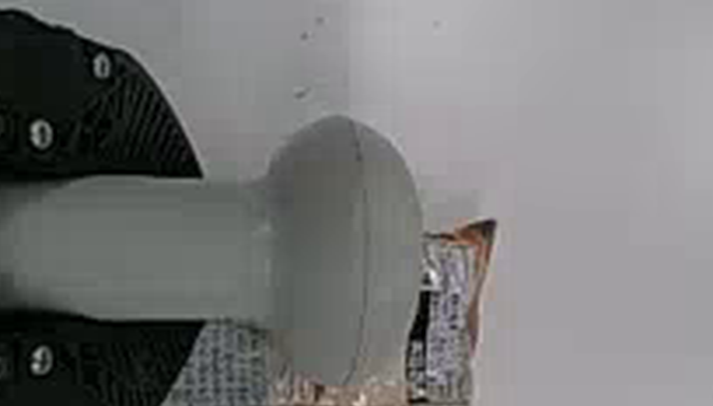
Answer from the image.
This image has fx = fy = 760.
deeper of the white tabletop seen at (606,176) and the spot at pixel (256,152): The white tabletop seen at (606,176)
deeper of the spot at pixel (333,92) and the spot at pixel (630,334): The spot at pixel (630,334)
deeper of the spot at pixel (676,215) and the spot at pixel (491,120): The spot at pixel (676,215)
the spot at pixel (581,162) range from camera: 0.396 m
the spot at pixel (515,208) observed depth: 0.368 m
